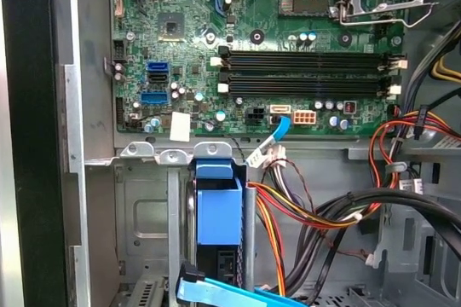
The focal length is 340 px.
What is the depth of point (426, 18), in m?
0.278
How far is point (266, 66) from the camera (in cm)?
28.9
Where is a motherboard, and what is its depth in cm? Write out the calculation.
Position in the image: (235, 60)
Opposite edges: (111, 60), (405, 62)
Apparent size = √((405 − 111)² + (62 − 60)²) = 294 px
Physical size ≈ 24.8 cm
Depth = focal length × physical size / apparent size = 340 × 24.8 / 294 = 28.7 cm
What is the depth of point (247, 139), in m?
0.307
